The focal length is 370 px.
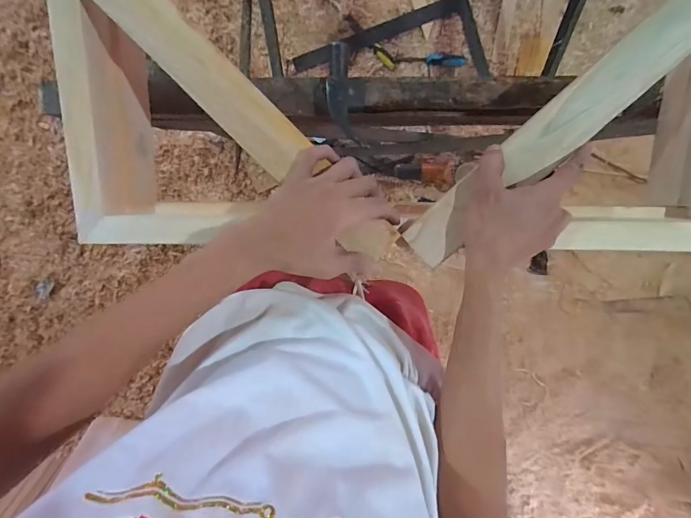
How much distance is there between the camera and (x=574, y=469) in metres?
1.51

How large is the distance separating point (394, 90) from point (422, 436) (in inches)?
15.50

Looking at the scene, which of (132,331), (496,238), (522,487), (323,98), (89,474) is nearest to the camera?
(89,474)

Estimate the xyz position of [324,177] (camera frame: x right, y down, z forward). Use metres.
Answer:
(-0.021, -0.085, 0.385)

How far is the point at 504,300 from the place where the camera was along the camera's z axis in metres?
1.39

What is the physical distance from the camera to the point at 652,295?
1.37 meters

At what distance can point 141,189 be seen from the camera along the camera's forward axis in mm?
484

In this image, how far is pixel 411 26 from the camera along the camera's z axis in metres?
1.22

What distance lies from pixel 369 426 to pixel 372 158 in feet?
3.37

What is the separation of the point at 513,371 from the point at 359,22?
54.51 inches

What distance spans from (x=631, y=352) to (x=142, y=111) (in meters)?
1.73

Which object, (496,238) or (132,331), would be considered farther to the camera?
(496,238)

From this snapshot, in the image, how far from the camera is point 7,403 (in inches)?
10.67

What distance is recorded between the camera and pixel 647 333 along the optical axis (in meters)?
1.40

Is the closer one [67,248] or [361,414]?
[361,414]

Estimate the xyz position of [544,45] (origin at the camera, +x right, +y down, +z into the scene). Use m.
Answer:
(0.652, -0.700, 1.211)

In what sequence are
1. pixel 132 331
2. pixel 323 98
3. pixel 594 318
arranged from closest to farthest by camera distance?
pixel 132 331, pixel 323 98, pixel 594 318

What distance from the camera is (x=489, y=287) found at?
1.204 ft

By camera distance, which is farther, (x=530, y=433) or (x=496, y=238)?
(x=530, y=433)

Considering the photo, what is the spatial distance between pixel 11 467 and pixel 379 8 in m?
1.38

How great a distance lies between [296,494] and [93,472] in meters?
0.13

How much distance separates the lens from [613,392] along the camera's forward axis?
1436mm

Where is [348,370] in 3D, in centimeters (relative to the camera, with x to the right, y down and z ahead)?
(0.2, 10.6, 34.9)
